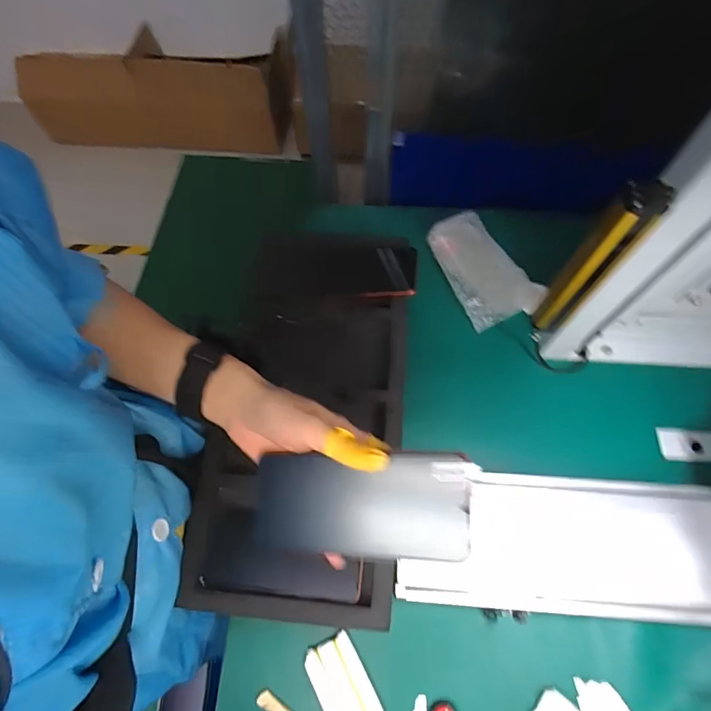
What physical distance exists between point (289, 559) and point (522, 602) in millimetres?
242

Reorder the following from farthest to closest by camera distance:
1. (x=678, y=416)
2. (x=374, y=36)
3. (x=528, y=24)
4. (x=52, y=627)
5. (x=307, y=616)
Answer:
1. (x=528, y=24)
2. (x=374, y=36)
3. (x=678, y=416)
4. (x=307, y=616)
5. (x=52, y=627)

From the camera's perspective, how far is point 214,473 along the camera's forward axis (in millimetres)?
470

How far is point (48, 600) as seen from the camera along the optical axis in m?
0.194

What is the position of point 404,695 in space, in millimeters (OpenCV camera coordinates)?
(53, 369, 442)

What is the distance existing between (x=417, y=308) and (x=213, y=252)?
18.78 inches

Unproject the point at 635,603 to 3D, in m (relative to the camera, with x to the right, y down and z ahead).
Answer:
(0.277, 0.246, 0.408)

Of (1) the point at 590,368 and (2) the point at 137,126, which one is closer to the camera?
(1) the point at 590,368

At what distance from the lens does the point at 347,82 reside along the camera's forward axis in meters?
1.230

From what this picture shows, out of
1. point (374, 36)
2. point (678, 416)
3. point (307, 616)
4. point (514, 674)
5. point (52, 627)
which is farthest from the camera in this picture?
point (374, 36)

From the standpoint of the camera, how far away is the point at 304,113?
138.7 cm

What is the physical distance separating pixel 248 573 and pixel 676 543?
44.5 cm

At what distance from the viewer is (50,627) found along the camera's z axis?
0.196 meters

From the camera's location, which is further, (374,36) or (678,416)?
(374,36)

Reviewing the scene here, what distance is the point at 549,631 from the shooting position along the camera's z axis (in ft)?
1.500

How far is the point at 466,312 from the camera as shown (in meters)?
0.620

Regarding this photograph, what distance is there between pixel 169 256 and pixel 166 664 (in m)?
0.733

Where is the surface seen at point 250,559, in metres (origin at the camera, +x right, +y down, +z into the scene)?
(-0.111, 0.217, 0.435)

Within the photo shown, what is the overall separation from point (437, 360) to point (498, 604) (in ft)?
1.060

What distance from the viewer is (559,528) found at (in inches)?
17.59

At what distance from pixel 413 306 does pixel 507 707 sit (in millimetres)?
500

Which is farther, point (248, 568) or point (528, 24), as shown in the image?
point (528, 24)

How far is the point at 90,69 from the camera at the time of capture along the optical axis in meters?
1.427
